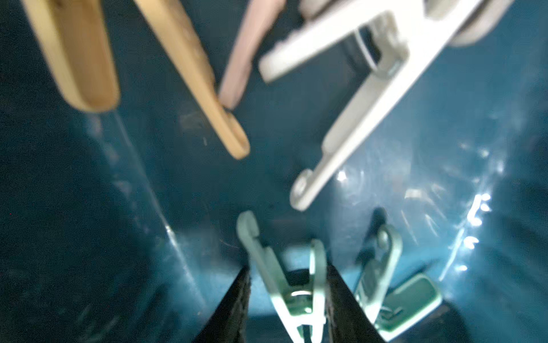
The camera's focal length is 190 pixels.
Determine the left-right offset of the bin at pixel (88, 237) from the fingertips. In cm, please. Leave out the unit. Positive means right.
-5.9

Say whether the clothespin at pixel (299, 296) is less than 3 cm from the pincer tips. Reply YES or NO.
YES

